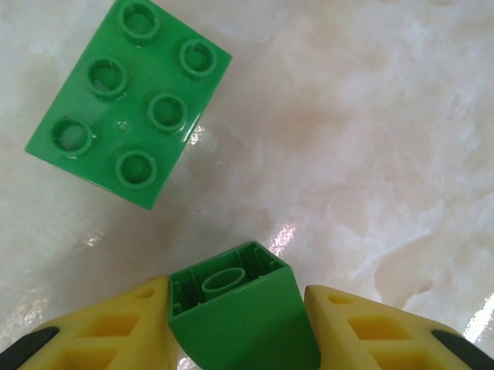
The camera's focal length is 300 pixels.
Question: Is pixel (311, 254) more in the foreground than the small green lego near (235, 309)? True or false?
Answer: false

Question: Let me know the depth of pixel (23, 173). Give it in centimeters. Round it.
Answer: 8 centimeters

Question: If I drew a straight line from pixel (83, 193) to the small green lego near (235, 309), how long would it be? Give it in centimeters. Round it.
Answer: 6 centimeters

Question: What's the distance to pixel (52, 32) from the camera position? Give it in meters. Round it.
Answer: 0.09 meters

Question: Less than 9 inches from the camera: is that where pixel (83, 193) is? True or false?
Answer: true

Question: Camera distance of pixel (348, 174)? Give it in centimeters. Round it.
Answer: 12 centimeters

